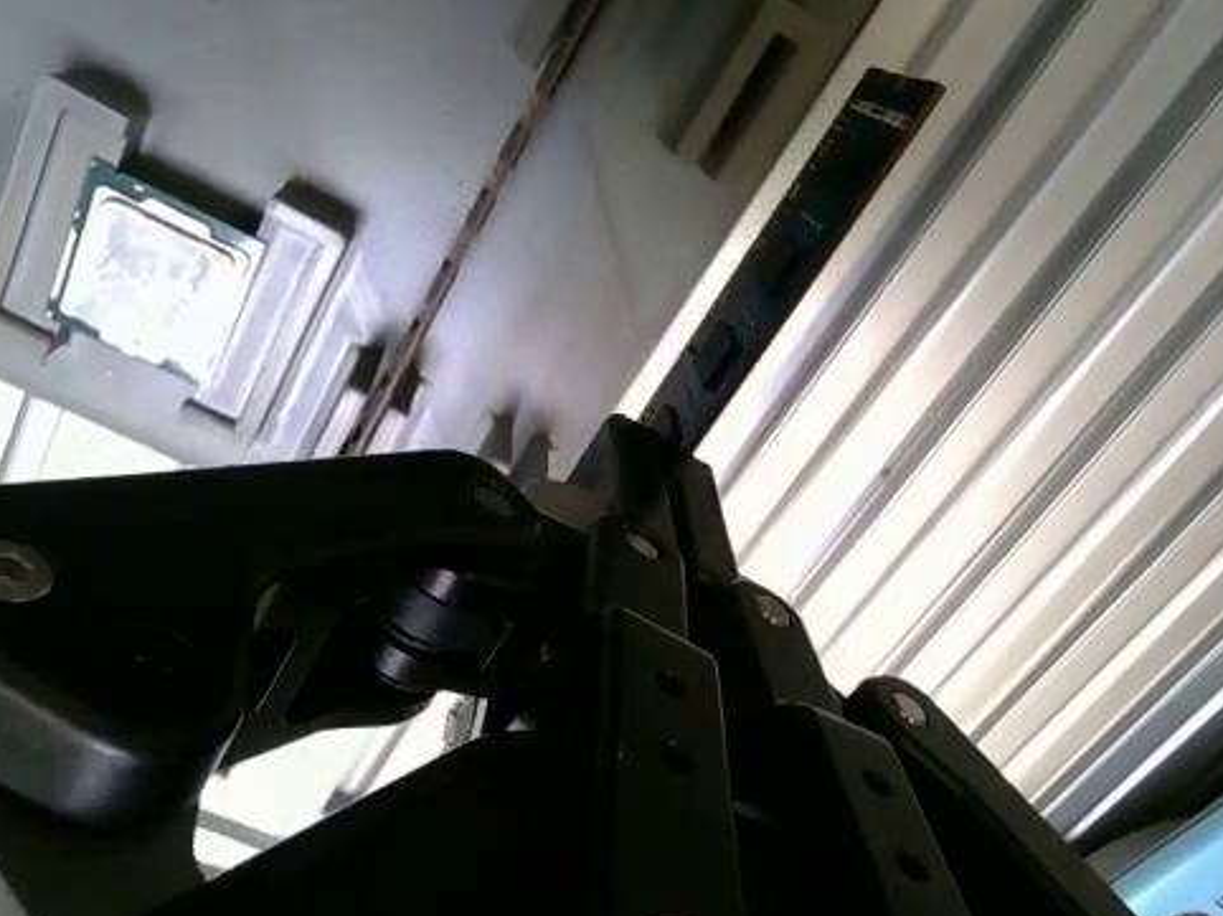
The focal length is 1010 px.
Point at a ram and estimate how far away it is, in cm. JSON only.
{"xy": [785, 247], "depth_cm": 14.3}
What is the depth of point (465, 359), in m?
0.236
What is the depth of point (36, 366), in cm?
23.0
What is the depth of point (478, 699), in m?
0.109
